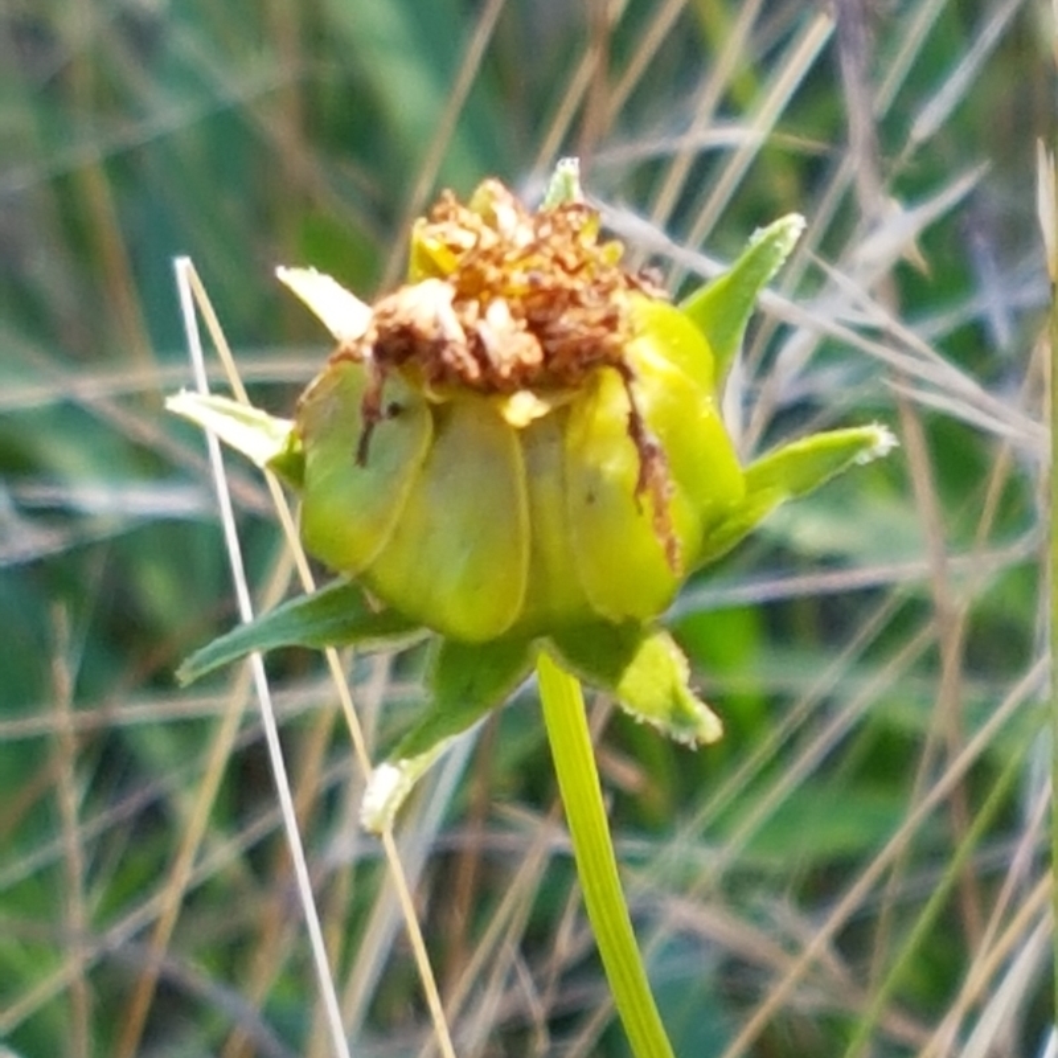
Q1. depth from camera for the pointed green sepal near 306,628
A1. 0.071m

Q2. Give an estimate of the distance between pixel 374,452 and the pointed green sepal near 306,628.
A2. 0.004m

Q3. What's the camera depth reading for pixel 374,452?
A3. 0.070m

